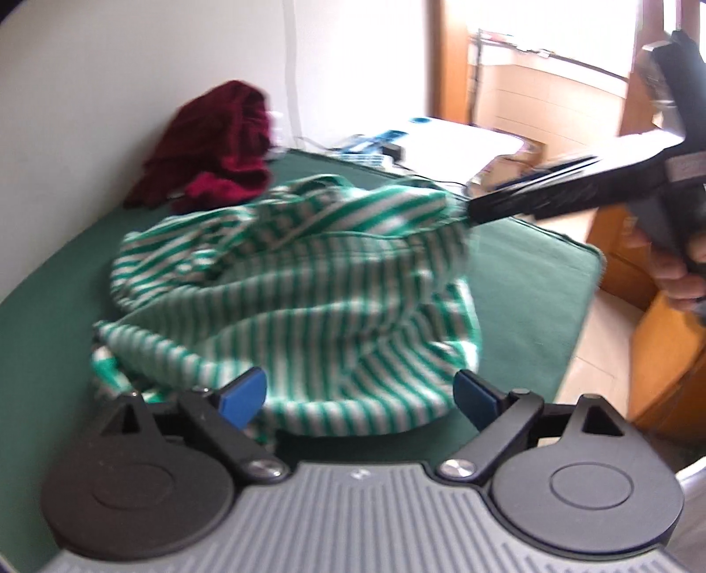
| dark red garment (x, y) | (208, 150) |
| sensor-to-spot at (601, 404) distance | 3 in |
| the spot at (523, 315)-the spot at (224, 165) closer to camera | the spot at (523, 315) |
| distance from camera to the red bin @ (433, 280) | not in frame |
